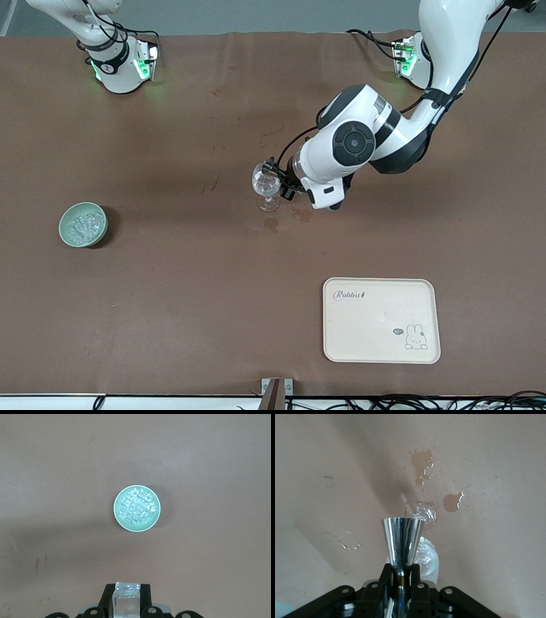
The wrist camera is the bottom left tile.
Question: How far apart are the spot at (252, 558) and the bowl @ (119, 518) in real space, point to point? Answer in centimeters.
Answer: Approximately 44.5 cm.

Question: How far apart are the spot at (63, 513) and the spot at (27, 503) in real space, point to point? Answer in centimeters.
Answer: Approximately 12.0 cm.

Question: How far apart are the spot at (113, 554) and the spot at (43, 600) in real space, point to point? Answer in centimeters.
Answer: Approximately 30.3 cm.

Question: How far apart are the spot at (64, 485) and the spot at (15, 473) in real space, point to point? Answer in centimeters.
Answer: Approximately 15.7 cm.

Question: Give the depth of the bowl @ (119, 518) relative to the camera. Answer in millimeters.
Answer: Approximately 594 mm.

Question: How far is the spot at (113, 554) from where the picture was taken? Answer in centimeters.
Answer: Approximately 65.2 cm.

